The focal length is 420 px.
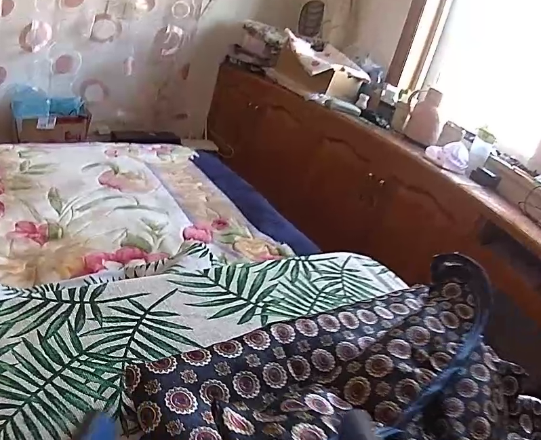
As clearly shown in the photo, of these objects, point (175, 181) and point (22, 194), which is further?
point (175, 181)

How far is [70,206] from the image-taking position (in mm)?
817

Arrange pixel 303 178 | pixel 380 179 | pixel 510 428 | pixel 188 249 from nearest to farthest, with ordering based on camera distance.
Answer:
pixel 510 428 → pixel 188 249 → pixel 380 179 → pixel 303 178

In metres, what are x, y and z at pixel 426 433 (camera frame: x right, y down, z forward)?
(0.095, 0.119, 0.211)

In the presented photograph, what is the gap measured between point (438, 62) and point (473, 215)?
2.819ft

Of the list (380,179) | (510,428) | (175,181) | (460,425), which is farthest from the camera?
(380,179)

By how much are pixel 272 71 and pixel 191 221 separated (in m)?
1.100

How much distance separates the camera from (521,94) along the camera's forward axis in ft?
4.606

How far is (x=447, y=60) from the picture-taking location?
1621 mm

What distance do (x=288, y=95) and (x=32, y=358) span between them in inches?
63.18

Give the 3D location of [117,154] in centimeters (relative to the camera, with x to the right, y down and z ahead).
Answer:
(-42.8, -20.1, 114.0)

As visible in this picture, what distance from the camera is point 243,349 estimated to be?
21.4 centimetres

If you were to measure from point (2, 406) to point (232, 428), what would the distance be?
116 millimetres

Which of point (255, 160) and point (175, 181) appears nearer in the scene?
point (175, 181)

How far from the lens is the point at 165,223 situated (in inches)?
34.12

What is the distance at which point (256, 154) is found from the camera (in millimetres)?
1841

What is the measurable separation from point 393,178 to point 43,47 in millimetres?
1433

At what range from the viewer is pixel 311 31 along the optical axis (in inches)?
78.37

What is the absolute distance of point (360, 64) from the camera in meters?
1.760

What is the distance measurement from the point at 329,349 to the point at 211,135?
76.32 inches

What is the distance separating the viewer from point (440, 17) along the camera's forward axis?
159.1cm

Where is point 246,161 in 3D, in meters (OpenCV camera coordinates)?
(-0.105, -0.268, 1.894)
